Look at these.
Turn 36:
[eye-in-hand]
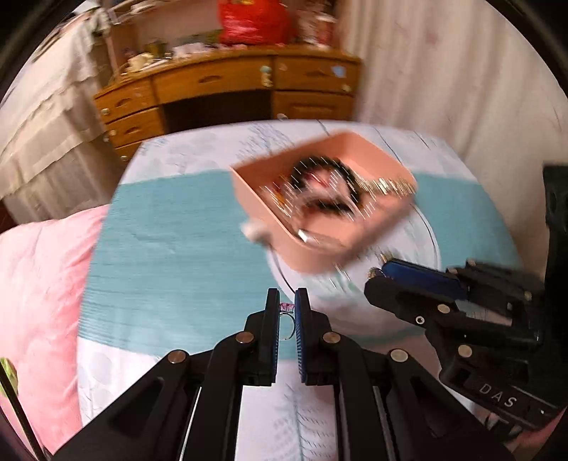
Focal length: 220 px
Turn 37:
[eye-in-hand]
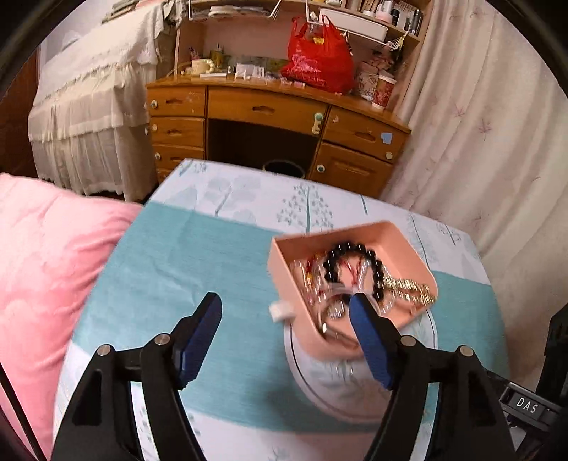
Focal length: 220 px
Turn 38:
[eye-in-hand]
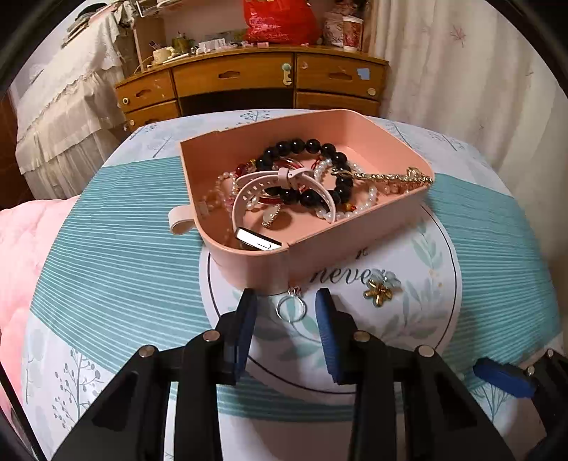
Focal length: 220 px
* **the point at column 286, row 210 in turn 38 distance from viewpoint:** 0.167 m
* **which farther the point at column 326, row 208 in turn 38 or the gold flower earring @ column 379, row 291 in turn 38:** the point at column 326, row 208 in turn 38
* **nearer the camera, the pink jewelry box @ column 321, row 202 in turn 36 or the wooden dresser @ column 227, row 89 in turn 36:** the pink jewelry box
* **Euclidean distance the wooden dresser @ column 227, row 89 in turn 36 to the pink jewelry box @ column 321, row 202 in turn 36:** 0.780 m
